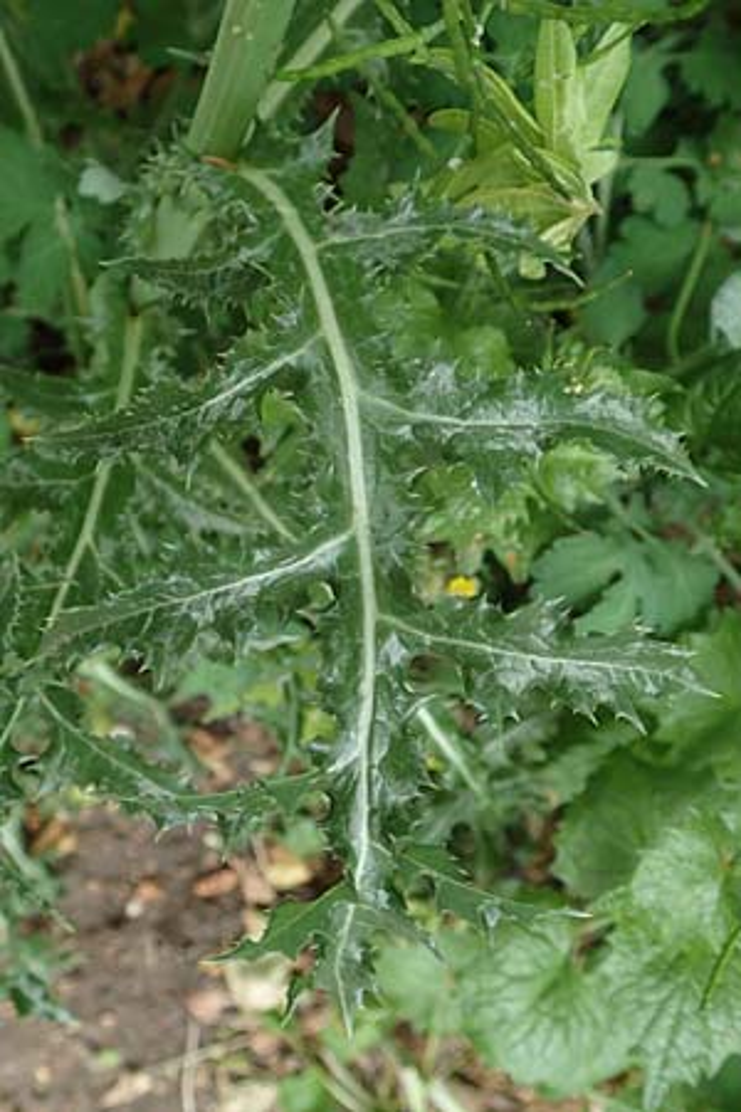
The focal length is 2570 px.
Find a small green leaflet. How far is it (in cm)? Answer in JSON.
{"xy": [626, 581], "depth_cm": 74.6}
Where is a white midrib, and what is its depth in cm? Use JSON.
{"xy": [359, 500], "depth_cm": 59.9}
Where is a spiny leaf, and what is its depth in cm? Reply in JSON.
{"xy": [534, 418], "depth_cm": 58.9}
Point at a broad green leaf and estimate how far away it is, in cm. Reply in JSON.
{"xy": [544, 1011], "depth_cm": 79.7}
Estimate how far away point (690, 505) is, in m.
0.78
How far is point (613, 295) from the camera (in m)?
0.77
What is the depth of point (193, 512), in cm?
70.6
